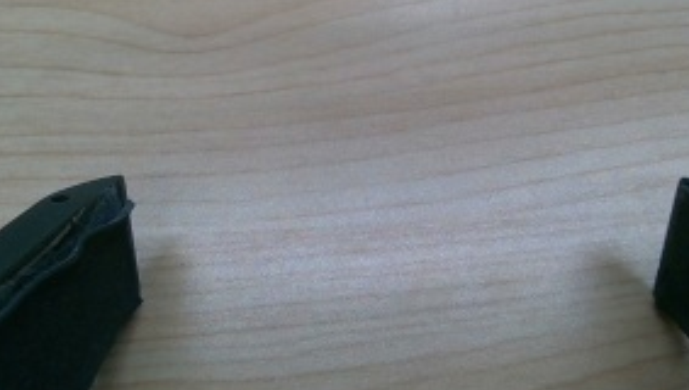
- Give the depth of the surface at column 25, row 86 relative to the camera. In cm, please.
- 11.8 cm
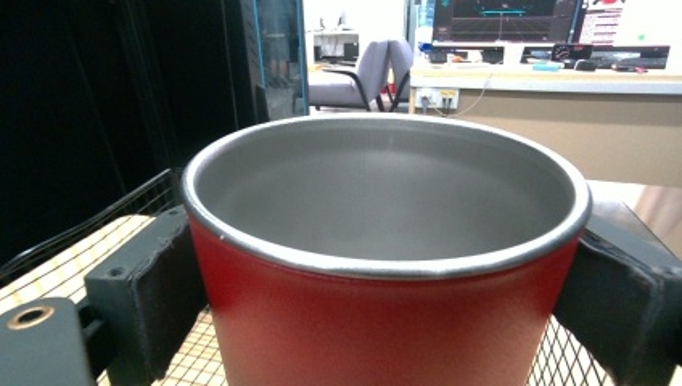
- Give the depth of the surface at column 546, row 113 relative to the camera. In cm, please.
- 135.8 cm
